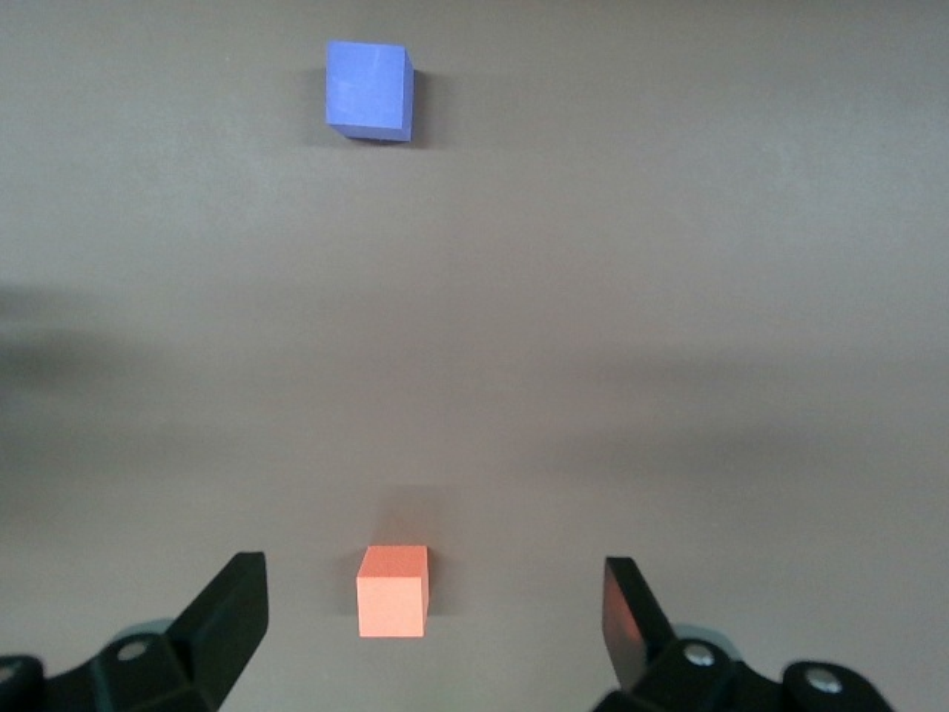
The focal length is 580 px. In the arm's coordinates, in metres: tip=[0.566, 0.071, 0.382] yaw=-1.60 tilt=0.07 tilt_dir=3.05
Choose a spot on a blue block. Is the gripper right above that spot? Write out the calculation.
Blue block: pixel (371, 77)
Going straight down, the gripper lands at: (464, 347)
Gap right in the picture ≈ -0.067 m
Gap up in the picture ≈ 0.222 m
Picture right, in the arm's axes = (cos(yaw), sin(yaw)) = (cos(-1.60), sin(-1.60)) = (-0.029, -1.000)
Picture up, in the arm's axes = (-sin(yaw), cos(yaw)) = (1.000, -0.029)
Move = gap right × picture right + gap up × picture up = -0.067 × (-0.029, -1.000) + 0.222 × (1.000, -0.029) = (0.224, 0.061) m
Target = tip + move = (0.566, 0.071) + (0.224, 0.061) = (0.790, 0.132) m
Length of the move = √(0.224² + 0.061²) = 0.232 m
Lined up (within 0.02 m)? 0.232 ≥ 0.02, so no
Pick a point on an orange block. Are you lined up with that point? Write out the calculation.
Orange block: pixel (393, 571)
Going straight down, the gripper lands at: (464, 347)
Gap right in the picture ≈ -0.069 m
Gap up in the picture ≈ -0.207 m
Picture right, in the arm's axes = (cos(yaw), sin(yaw)) = (cos(-1.60), sin(-1.60)) = (-0.029, -1.000)
Picture up, in the arm's axes = (-sin(yaw), cos(yaw)) = (1.000, -0.029)
Move = gap right × picture right + gap up × picture up = -0.069 × (-0.029, -1.000) + (-0.207) × (1.000, -0.029) = (-0.205, 0.075) m
Target = tip + move = (0.566, 0.071) + (-0.205, 0.075) = (0.361, 0.146) m
Length of the move = √((-0.205)² + 0.075²) = 0.218 m
Lined up (within 0.02 m)? 0.218 ≥ 0.02, so no
